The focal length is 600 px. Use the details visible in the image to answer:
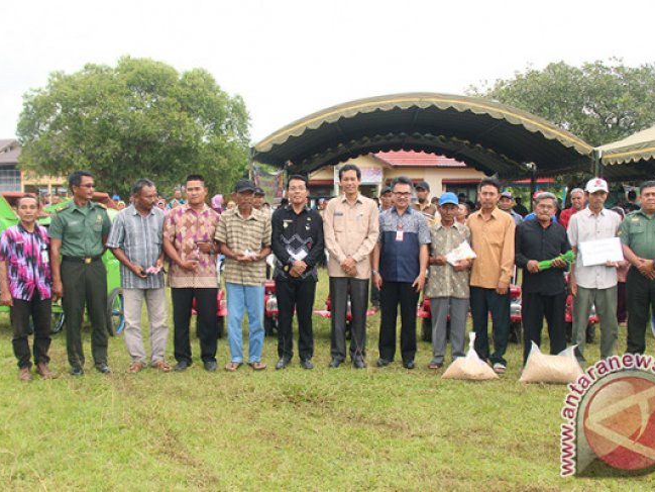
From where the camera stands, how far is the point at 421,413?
15.6 ft

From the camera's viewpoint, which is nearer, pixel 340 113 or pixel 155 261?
pixel 155 261

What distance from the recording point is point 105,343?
19.3 ft

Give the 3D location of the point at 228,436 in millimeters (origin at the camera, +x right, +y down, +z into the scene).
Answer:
(-700, 1350, 4266)

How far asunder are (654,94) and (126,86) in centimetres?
2584

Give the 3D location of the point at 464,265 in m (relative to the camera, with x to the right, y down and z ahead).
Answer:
(1.34, 0.19, 5.87)

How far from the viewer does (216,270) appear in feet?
19.5

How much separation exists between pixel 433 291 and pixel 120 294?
411 centimetres

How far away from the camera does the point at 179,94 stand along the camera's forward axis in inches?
1314

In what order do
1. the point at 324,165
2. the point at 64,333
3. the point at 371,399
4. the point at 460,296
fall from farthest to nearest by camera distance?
the point at 324,165 > the point at 64,333 > the point at 460,296 > the point at 371,399

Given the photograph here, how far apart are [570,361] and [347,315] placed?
108 inches

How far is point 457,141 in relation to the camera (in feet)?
40.2

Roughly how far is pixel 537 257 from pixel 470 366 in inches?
47.8

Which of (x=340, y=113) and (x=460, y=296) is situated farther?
(x=340, y=113)

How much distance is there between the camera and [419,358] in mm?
6583

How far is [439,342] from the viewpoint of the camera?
20.1 feet

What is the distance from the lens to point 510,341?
24.2ft

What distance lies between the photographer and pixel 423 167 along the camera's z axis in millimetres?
30901

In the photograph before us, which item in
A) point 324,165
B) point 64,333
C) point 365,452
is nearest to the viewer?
point 365,452

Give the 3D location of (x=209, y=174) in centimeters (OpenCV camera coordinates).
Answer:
(-686, -416, 3505)

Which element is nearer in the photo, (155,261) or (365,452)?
(365,452)

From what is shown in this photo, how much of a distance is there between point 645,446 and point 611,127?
80.8 feet

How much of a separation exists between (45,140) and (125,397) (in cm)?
3167
